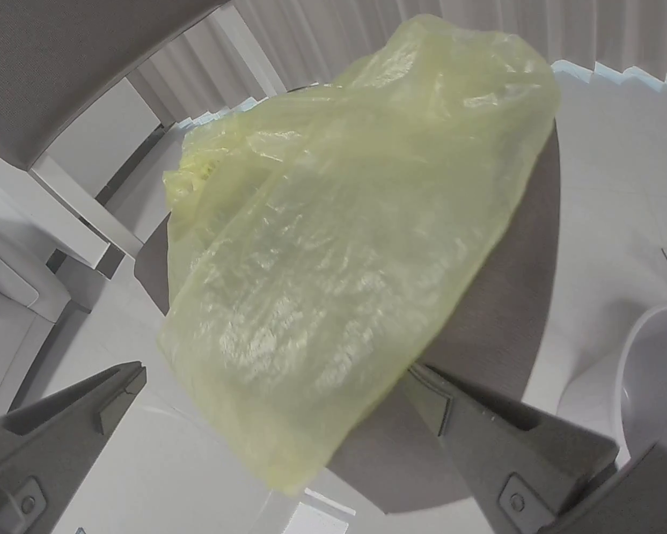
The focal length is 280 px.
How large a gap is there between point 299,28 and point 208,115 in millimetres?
899

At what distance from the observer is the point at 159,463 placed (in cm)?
53.6

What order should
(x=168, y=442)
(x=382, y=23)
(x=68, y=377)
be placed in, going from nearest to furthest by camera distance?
(x=168, y=442), (x=68, y=377), (x=382, y=23)

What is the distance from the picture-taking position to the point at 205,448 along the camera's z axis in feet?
1.789

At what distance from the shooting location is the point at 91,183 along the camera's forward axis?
1293 millimetres

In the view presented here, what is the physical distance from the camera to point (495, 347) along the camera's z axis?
0.138m

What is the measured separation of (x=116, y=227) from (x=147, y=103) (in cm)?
202.7

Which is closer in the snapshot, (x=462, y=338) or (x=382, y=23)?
(x=462, y=338)

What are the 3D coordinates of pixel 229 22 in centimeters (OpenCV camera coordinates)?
(-13.6, -36.5, 29.6)

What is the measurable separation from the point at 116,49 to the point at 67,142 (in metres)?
1.737

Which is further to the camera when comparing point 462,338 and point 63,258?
point 63,258

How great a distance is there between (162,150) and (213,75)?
69.0 cm

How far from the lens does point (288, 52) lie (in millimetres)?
1119

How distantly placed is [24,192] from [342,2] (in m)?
1.498

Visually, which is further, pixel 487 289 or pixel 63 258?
pixel 63 258

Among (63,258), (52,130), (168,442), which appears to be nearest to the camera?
(52,130)

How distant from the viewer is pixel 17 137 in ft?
0.420

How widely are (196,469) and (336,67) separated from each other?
63.27 inches

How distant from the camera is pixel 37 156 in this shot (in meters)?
0.158

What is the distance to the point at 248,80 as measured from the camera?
1.273 m

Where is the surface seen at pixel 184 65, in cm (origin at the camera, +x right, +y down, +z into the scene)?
(-82.8, -119.4, 120.9)

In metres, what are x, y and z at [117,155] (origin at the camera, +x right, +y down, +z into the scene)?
(-1.457, -0.747, 1.424)

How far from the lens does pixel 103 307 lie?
2.914 feet
